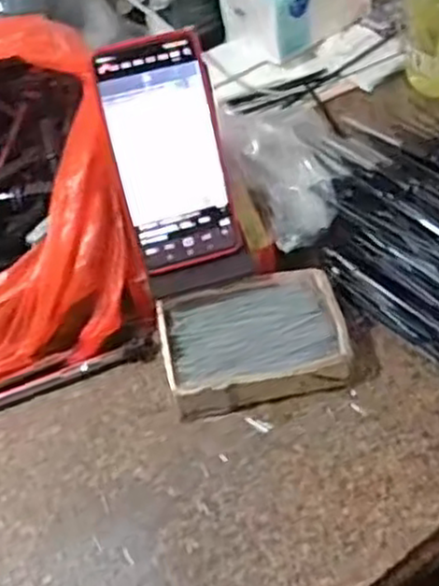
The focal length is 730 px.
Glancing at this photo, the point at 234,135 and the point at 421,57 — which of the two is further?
the point at 421,57

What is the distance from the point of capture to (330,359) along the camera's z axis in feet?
1.70

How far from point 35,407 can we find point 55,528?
92 mm

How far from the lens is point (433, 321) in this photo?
553mm

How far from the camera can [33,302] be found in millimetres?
516

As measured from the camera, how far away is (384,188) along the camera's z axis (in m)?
0.59

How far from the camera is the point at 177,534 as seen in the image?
488 mm

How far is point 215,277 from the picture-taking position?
555mm

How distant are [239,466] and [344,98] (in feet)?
1.37

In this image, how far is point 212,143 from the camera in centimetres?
52.0

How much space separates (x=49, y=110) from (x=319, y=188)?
0.23 m

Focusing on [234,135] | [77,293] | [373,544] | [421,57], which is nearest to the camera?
[373,544]

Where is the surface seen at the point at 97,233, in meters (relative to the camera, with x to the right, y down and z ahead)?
(-0.089, -0.045, 0.533)

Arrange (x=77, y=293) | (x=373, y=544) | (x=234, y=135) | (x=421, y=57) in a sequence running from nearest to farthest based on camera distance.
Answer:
(x=373, y=544), (x=77, y=293), (x=234, y=135), (x=421, y=57)

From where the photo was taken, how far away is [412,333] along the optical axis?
0.56 metres

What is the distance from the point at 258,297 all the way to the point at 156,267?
3.33 inches

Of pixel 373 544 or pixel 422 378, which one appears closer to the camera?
pixel 373 544

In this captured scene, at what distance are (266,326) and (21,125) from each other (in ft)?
0.86

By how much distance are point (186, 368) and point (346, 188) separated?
20.6cm

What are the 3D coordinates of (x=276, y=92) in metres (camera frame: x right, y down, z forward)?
(0.061, -0.214, 0.758)

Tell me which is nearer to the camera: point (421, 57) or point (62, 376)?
point (62, 376)

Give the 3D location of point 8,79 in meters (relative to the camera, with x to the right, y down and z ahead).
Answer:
(-0.184, -0.187, 0.624)

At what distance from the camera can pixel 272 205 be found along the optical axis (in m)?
0.58
